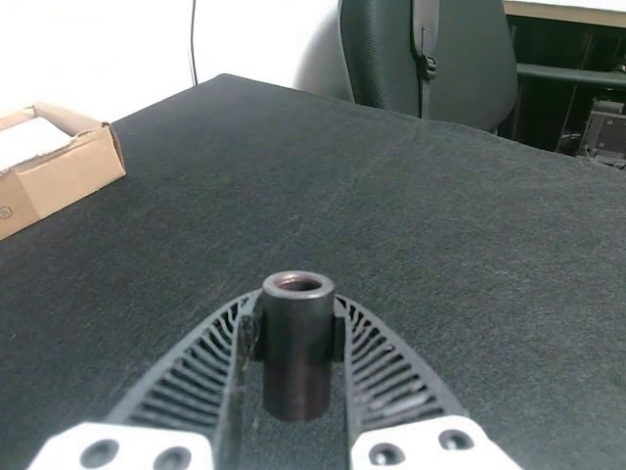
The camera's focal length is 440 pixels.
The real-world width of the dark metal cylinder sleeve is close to 0.8 inches.
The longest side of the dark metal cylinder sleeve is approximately 1.7 inches.
